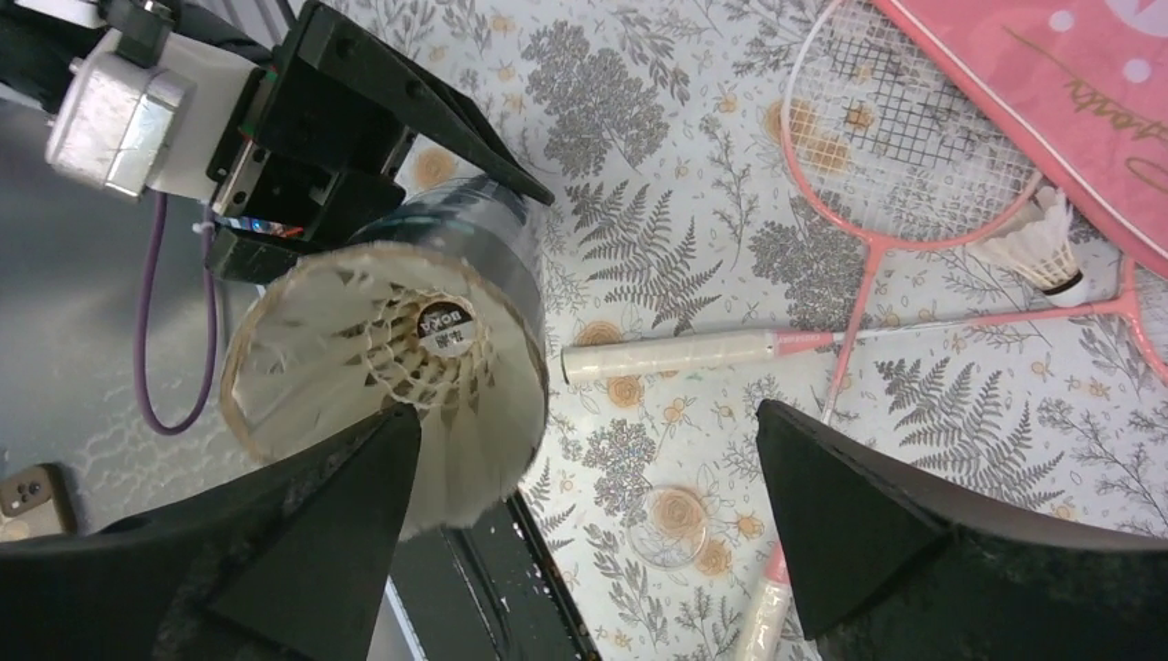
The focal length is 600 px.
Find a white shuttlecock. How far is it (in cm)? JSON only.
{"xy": [1028, 247], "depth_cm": 41.0}
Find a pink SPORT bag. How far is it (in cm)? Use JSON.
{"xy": [1057, 62], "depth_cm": 42.5}
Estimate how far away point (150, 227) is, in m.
0.568
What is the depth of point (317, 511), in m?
0.094
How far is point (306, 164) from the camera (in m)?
0.270
